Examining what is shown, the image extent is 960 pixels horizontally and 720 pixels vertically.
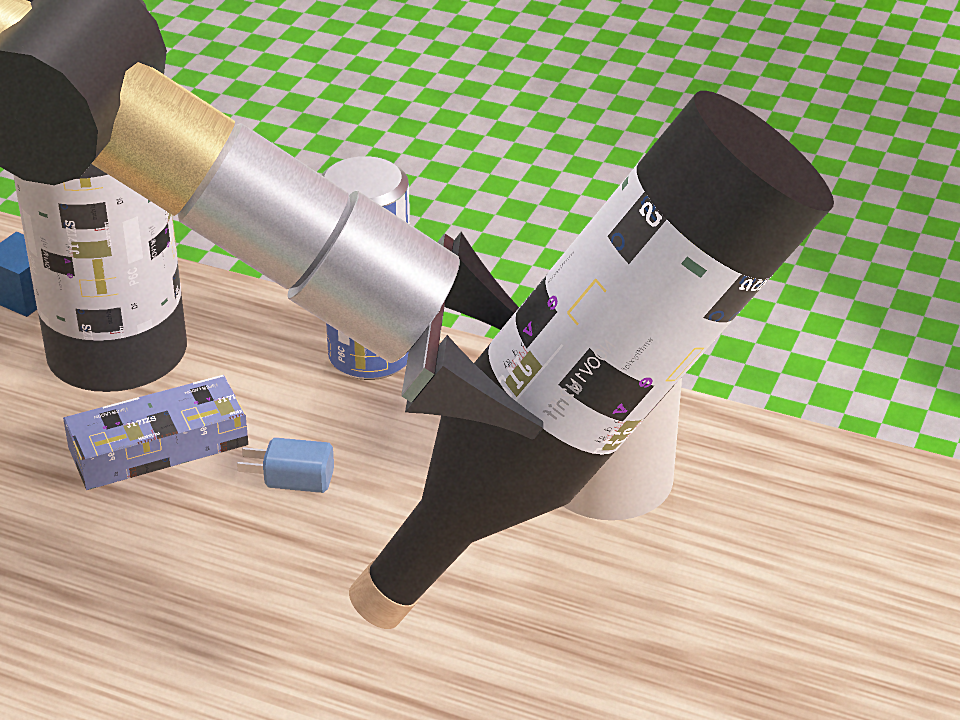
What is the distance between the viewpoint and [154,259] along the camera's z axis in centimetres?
114.2

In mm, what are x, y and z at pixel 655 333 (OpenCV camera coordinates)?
(75, -11, 826)

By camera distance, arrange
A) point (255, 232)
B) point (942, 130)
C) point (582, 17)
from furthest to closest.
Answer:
point (582, 17) > point (942, 130) > point (255, 232)

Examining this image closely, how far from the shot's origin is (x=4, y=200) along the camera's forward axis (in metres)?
2.824

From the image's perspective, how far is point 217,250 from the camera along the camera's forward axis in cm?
272.5

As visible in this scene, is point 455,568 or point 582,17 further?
point 582,17

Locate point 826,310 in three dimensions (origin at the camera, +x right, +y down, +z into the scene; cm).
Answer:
(46.9, -6.7, 261.5)

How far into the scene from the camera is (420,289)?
0.839m

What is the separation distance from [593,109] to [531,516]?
7.178ft

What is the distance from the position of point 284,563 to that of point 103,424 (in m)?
0.144

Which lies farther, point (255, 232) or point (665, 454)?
point (665, 454)

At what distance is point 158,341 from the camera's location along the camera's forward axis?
1.176 meters

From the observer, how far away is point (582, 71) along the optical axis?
3.115 metres

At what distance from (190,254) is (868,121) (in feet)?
3.513

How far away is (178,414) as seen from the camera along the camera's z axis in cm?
112.6

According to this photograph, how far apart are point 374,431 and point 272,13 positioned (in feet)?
7.299

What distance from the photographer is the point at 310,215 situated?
2.716ft

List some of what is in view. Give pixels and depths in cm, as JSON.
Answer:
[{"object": "box", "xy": [155, 431], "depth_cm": 111.4}]
